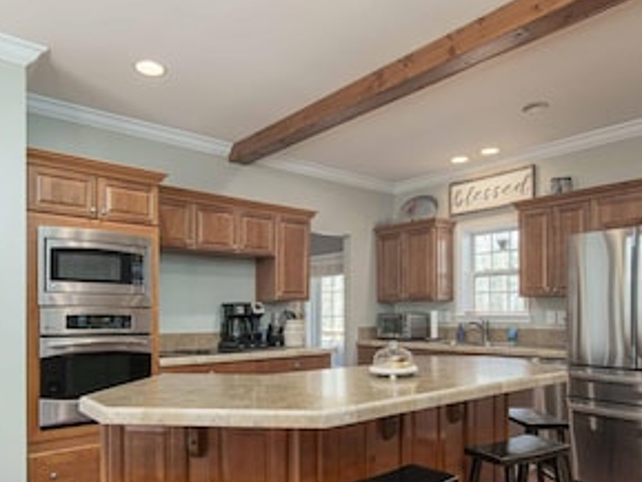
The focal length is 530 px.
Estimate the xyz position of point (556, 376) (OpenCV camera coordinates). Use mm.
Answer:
(1144, 677, 2489)

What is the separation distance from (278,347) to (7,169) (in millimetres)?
2604

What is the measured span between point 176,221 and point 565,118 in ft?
10.4

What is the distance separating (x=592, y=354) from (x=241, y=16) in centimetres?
319

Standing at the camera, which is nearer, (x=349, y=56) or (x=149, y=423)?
(x=149, y=423)

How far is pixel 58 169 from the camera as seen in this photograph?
344cm

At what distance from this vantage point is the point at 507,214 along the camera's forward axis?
210 inches

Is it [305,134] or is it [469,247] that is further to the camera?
[469,247]

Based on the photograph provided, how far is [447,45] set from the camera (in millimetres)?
3048

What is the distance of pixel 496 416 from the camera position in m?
2.65

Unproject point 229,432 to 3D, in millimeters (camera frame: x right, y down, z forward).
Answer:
(-337, 719, 1867)

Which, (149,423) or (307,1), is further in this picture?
(307,1)

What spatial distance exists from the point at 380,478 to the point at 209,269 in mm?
3270

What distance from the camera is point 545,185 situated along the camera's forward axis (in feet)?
16.4

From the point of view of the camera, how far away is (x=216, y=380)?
2332mm

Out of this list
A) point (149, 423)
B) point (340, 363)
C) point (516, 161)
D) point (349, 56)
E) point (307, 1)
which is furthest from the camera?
point (340, 363)

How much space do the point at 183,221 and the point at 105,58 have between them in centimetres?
136

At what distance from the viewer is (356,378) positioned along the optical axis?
239 cm

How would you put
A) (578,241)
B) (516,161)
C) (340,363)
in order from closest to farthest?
(578,241)
(516,161)
(340,363)

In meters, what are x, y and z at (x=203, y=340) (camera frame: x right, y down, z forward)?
(-1.07, 0.95, 4.70)

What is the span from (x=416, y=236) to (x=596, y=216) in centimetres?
189

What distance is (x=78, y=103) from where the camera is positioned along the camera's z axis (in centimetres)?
400

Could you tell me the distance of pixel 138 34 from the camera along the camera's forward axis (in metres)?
3.09
